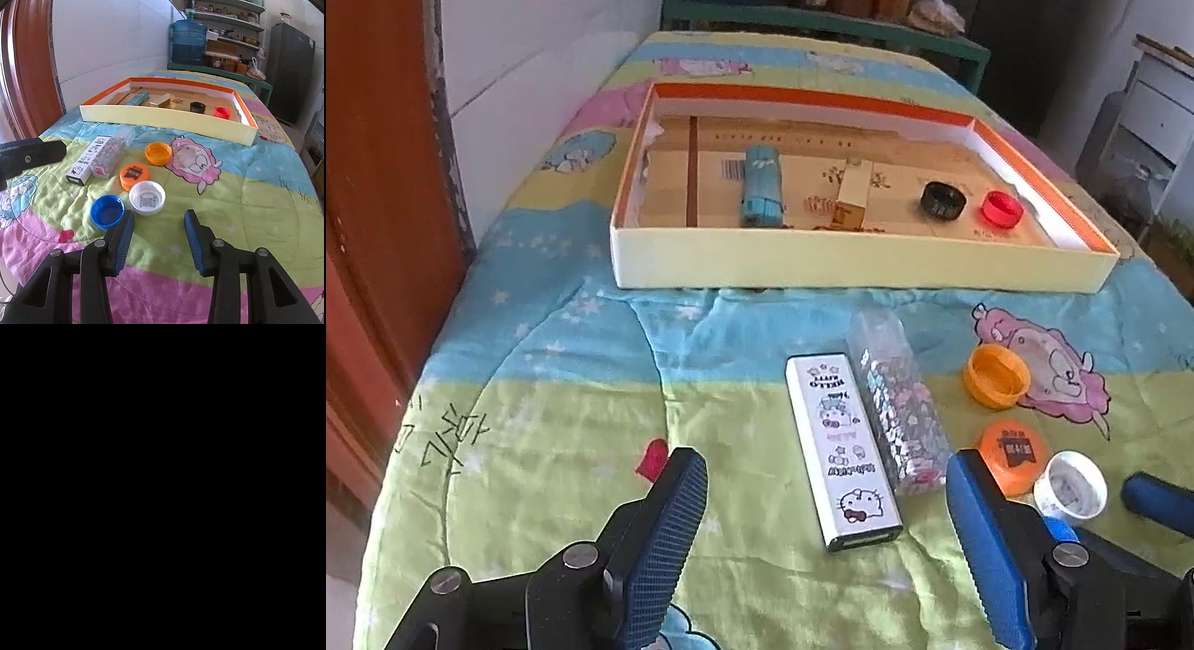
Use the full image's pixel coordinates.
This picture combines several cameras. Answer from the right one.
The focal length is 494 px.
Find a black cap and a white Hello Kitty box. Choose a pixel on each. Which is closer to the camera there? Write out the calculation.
Black cap: at (942, 199), depth: about 31.8 cm
White Hello Kitty box: at (843, 461), depth: about 16.8 cm
Depths: 16.8 < 31.8
Answer: white Hello Kitty box
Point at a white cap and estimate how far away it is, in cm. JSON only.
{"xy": [1070, 484], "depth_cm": 17.5}
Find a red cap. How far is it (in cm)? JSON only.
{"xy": [1002, 208], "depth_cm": 34.6}
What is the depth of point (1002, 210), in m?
0.346
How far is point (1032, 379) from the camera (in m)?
0.230
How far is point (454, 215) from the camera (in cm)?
19.1
